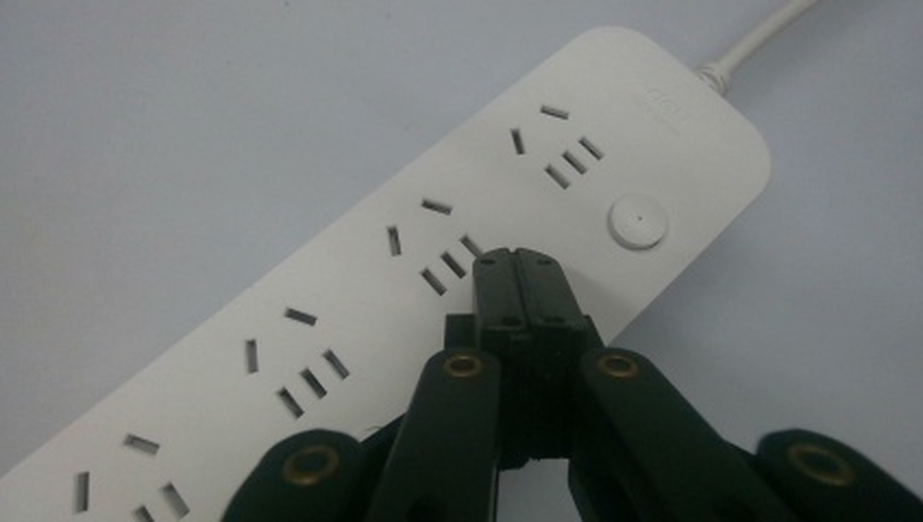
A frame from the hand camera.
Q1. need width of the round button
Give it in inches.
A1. 0.6 in.

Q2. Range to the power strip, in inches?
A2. 4.4 in.

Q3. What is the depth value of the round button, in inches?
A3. 4.6 in.

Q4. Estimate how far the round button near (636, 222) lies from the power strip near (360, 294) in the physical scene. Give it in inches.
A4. 2.7 in.

